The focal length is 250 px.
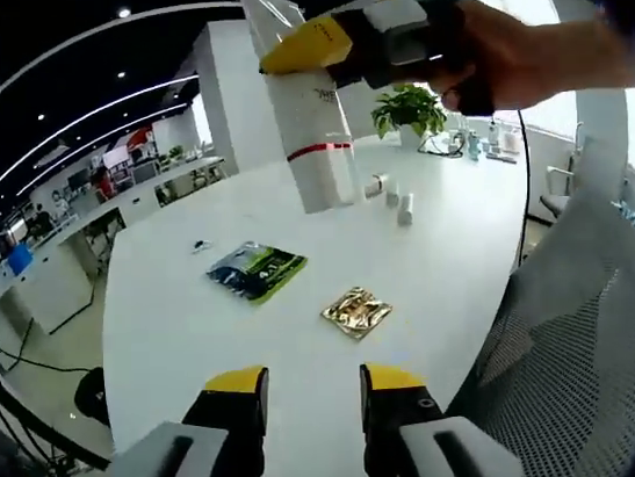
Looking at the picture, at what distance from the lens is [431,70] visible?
5.68 inches

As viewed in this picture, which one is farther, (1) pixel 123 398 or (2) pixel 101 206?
(2) pixel 101 206

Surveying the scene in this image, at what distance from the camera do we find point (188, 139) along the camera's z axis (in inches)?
205.57

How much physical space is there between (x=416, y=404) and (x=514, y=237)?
0.445m

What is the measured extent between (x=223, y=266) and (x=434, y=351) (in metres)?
0.354

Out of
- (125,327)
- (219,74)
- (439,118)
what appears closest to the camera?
(125,327)

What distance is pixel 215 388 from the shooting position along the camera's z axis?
7.9cm

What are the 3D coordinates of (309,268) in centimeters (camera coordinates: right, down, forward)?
(-1.2, 4.6, 37.0)

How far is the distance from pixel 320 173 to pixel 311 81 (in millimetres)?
55

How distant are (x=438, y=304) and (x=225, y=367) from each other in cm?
25.8

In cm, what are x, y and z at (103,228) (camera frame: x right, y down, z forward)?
(-305.9, -22.0, 253.2)

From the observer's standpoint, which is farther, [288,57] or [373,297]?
[373,297]

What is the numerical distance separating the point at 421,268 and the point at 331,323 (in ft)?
0.511

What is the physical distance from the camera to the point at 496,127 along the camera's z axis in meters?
1.180

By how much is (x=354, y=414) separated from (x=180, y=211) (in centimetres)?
86.9

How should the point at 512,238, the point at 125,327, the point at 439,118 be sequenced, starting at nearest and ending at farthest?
the point at 125,327 < the point at 512,238 < the point at 439,118

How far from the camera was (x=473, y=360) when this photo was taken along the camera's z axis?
188 millimetres

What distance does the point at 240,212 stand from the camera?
2.109 feet

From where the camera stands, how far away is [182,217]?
2.393 feet

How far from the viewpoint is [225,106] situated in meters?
2.342

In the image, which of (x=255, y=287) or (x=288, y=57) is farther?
(x=255, y=287)

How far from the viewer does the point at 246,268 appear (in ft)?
1.280

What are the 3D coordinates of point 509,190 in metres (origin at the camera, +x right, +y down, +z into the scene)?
(0.555, -0.149, 0.543)
